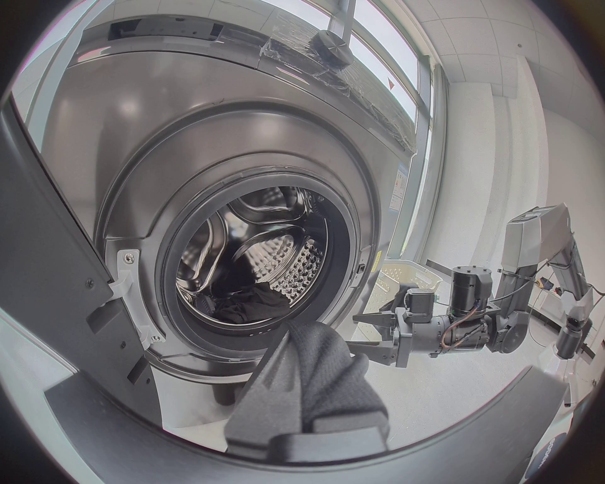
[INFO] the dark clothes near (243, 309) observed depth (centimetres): 33
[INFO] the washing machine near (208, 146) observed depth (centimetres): 12
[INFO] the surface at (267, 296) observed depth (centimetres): 36
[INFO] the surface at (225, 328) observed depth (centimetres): 27
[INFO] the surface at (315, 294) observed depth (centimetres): 37
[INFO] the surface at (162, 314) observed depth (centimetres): 14
